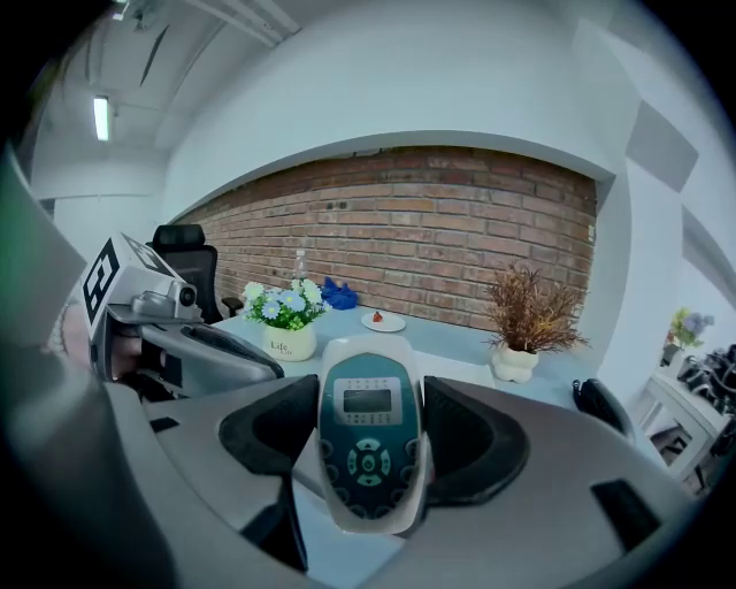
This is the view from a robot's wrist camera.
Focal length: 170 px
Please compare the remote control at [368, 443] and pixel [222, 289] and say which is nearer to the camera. Should be the remote control at [368, 443].
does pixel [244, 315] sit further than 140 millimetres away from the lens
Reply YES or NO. YES
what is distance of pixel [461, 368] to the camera Approximately 26.3 centimetres.
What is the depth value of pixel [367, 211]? Around 68.8 centimetres.
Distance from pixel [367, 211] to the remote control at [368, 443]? It comes to 74.9 centimetres.
